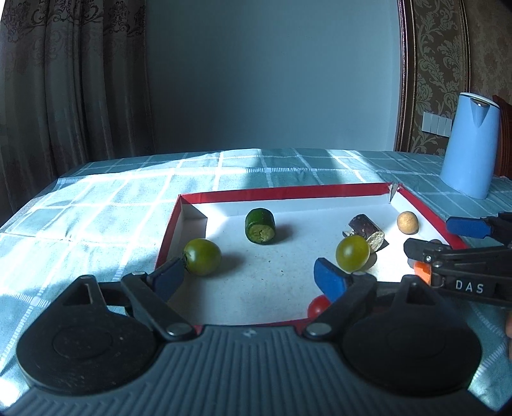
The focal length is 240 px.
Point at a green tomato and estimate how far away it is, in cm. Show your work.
Position in the image: (202, 257)
Endpoints: (198, 238), (207, 275)
Span in pixels = √((207 - 198)² + (275 - 238)²) = 38 px
True span ≈ 3.4 cm
Depth = focal length × true span / span in pixels = 240 × 3.4 / 38 = 21.5 cm
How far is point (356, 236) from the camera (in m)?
0.211
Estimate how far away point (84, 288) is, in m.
0.076
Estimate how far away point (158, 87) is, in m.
1.078
